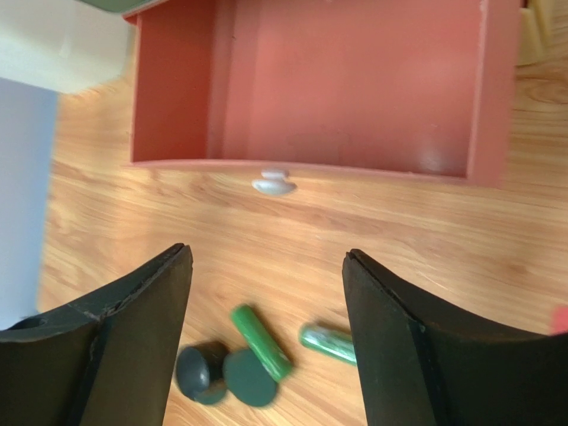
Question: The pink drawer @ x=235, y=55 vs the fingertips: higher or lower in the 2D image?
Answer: Higher.

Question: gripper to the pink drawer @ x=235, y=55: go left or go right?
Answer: left

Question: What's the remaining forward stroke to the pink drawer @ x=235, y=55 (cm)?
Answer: Approximately 16.3 centimeters.

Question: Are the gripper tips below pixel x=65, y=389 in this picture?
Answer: No.

